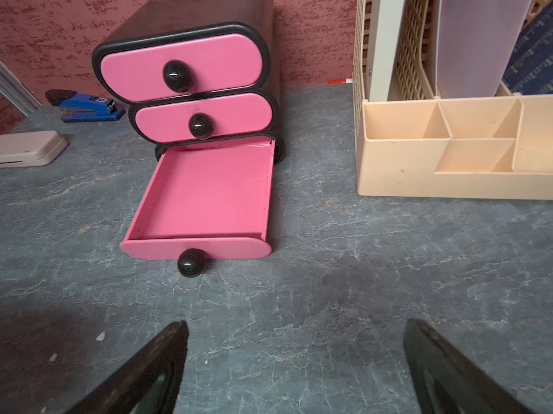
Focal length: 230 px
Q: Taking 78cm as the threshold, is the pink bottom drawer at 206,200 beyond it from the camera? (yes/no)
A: No
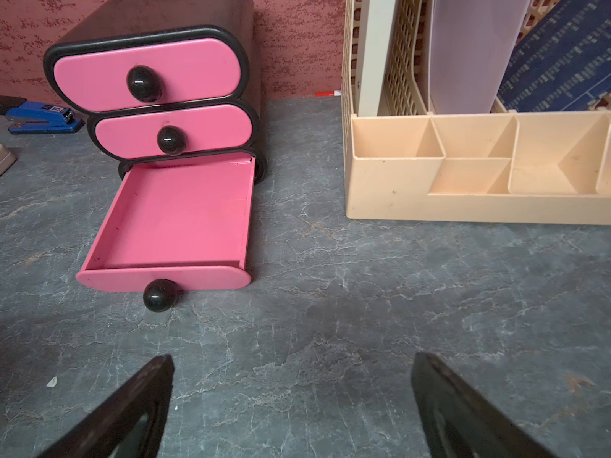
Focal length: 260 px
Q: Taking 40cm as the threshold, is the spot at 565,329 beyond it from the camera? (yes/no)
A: No
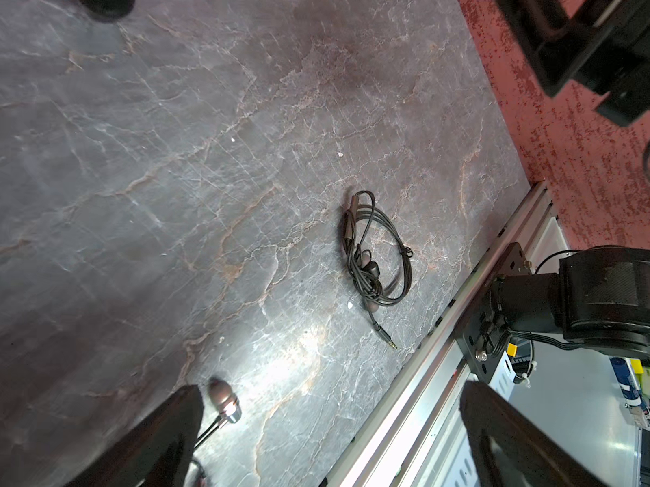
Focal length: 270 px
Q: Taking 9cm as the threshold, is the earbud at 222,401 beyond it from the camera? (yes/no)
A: Yes
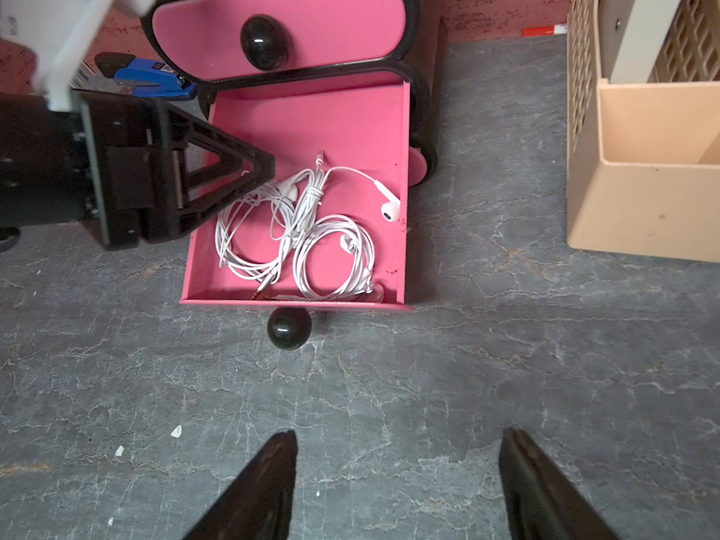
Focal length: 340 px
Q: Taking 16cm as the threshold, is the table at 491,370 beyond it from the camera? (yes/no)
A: Yes
